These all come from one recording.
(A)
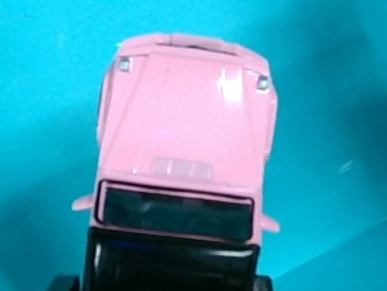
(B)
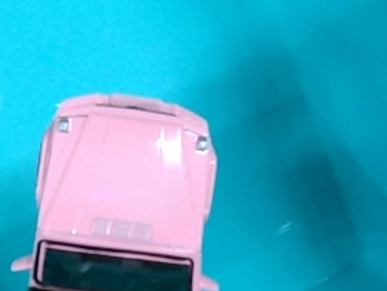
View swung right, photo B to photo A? no
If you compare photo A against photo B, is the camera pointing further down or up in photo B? up
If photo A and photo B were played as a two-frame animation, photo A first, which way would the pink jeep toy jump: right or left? left
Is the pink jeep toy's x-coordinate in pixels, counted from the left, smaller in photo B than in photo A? yes
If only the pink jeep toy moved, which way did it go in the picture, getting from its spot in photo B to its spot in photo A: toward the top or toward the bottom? toward the top
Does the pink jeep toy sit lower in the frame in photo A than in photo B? no
